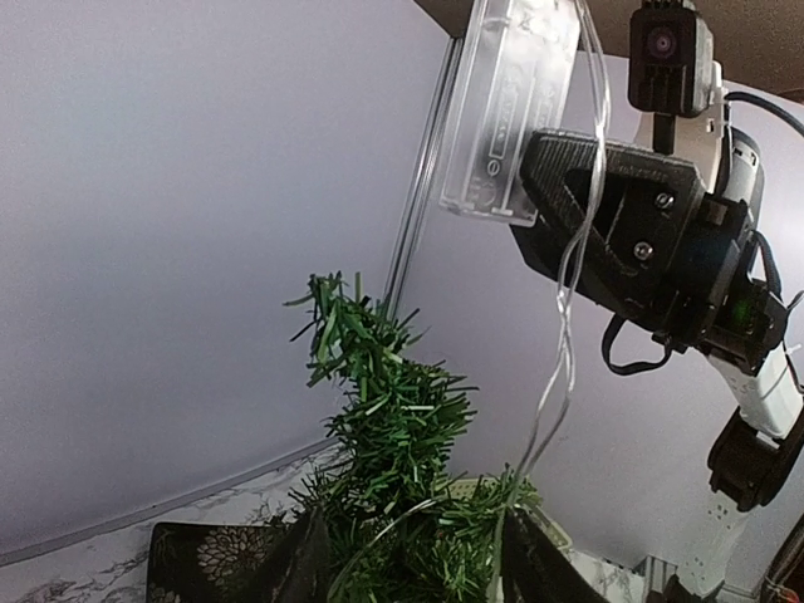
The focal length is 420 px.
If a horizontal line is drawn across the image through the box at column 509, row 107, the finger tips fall below it.
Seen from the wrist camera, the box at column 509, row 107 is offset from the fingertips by 1.1 in right.
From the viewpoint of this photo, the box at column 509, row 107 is 4.3 in away.
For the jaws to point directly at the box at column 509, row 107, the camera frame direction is up.
